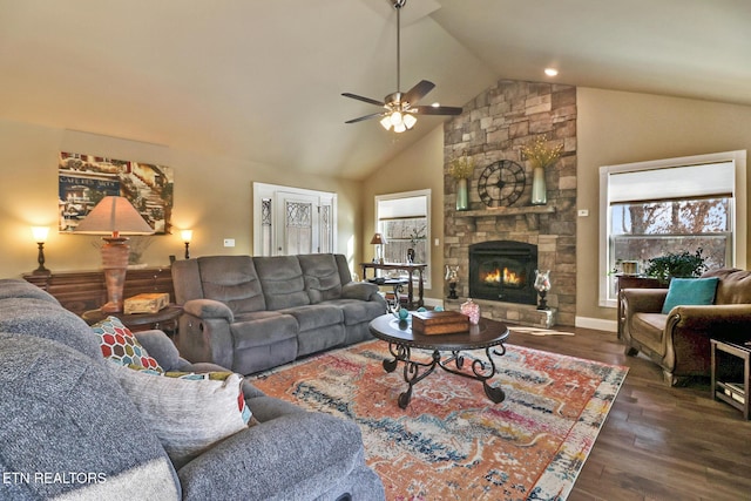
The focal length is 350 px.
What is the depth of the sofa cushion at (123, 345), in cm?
152.1
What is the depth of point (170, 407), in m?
0.942
